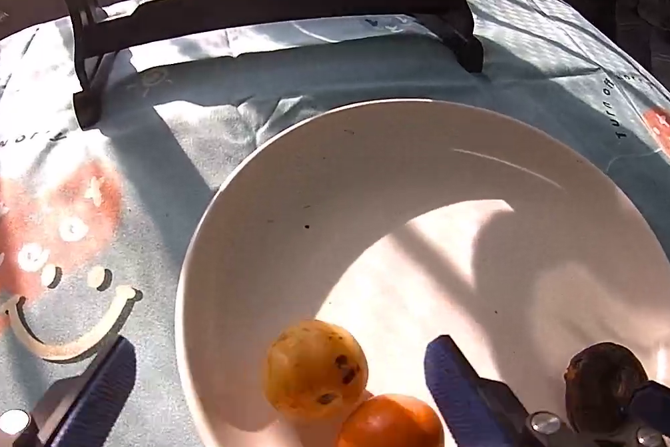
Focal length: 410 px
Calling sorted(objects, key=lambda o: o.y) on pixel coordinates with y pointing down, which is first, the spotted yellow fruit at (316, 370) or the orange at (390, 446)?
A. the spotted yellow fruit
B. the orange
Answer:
A
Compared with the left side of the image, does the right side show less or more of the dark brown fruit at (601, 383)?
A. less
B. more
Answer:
B
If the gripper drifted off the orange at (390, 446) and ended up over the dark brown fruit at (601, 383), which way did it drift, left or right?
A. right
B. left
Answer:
A
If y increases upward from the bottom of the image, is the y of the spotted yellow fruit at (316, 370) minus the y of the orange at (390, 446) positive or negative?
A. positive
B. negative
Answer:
A
